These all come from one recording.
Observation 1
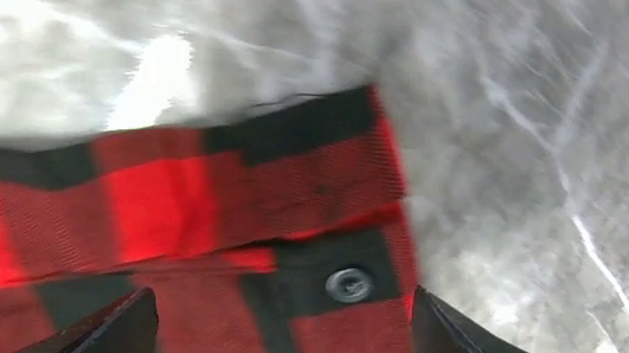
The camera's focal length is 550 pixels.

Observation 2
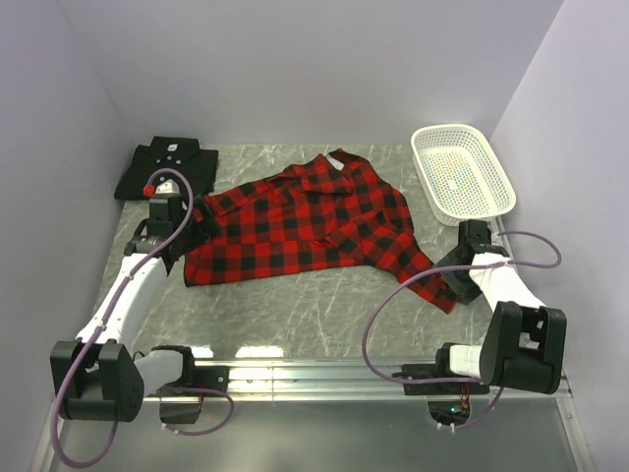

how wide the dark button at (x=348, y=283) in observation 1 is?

14 millimeters.

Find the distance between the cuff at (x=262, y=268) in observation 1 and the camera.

162 millimeters.

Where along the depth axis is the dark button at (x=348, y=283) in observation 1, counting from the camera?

163 millimeters.

